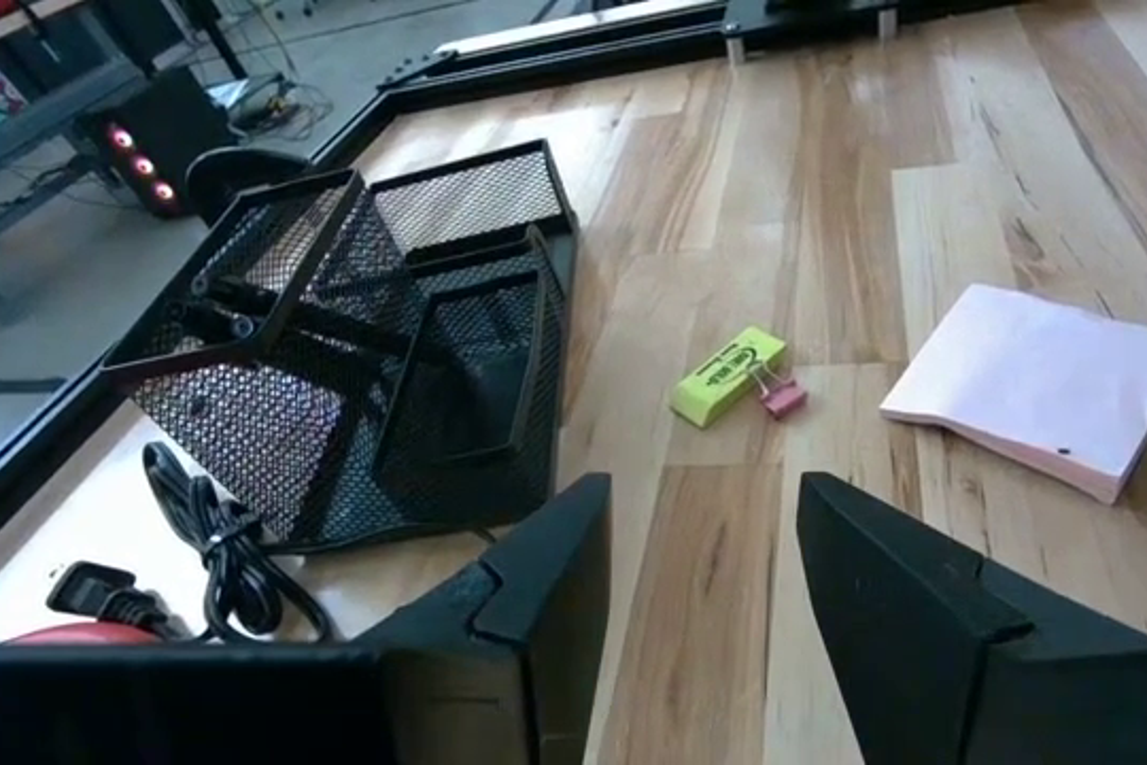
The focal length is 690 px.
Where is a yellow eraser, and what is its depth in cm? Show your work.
Pixel: (716, 383)
Opposite edges: (683, 413), (773, 336)
Size in the image = sqrt((773 - 683)**2 + (413 - 336)**2) = 118 px
Actual size ~ 4.9 cm
Depth = focal length * actual size / size in the image = 690 * 4.9 / 118 = 28.7 cm
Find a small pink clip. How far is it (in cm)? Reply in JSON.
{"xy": [782, 394], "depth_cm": 26.0}
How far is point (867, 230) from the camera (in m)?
0.33
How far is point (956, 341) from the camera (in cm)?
25.8
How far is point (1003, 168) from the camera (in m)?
0.33
